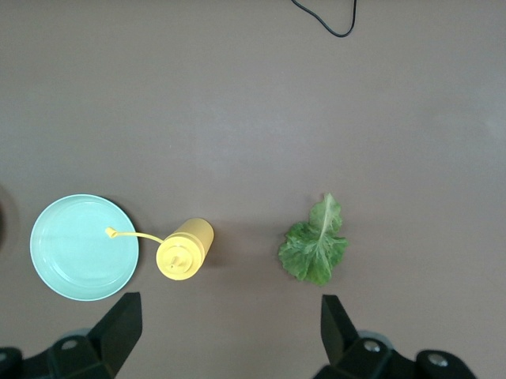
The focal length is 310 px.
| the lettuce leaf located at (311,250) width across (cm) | 10.9 |
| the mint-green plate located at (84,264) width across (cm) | 19.6 |
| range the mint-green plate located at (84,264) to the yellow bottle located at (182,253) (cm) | 28.3 |
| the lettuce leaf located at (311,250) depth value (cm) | 56.0 |
